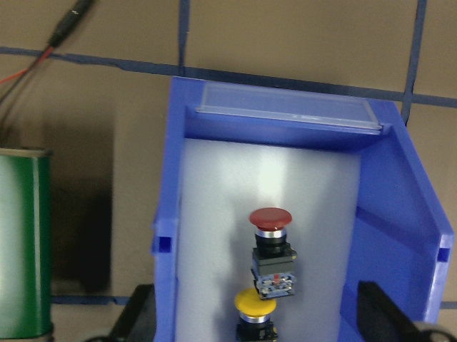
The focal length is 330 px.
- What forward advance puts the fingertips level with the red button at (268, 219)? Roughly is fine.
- 13cm
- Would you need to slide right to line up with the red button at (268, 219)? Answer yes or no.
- Yes
